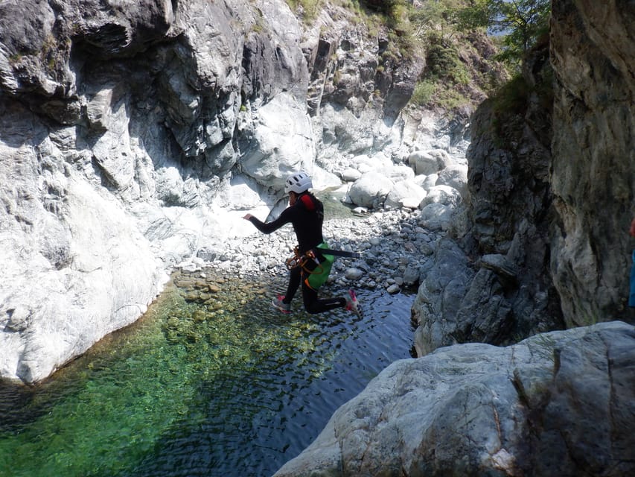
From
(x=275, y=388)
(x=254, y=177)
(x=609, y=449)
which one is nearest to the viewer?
(x=609, y=449)

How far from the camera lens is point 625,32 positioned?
17.4 ft

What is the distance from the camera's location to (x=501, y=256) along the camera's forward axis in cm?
1049

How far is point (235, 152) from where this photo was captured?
1998cm

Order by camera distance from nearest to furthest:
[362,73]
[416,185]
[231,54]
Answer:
[231,54], [416,185], [362,73]

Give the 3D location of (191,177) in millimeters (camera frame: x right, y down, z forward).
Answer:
(-4796, -2341, 18016)

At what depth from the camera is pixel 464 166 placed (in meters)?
29.9

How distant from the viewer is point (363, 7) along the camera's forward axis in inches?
1359

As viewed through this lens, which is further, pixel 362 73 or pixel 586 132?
pixel 362 73

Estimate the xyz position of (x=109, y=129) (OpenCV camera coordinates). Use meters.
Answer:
(-6.07, -3.19, 13.80)

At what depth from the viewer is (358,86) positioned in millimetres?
33656

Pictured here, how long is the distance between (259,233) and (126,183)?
7.03m

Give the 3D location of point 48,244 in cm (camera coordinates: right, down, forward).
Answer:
(-629, 15, 1103)

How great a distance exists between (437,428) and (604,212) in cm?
466

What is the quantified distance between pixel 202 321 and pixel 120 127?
21.2 ft

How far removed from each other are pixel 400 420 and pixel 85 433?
672cm

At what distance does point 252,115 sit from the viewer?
20703 millimetres

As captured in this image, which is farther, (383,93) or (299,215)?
(383,93)

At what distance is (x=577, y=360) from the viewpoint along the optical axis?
12.0 ft

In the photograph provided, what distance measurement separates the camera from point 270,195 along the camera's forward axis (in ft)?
74.1

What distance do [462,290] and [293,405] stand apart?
4.73 meters

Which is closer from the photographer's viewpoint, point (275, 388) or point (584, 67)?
point (584, 67)

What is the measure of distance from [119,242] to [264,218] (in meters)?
9.12
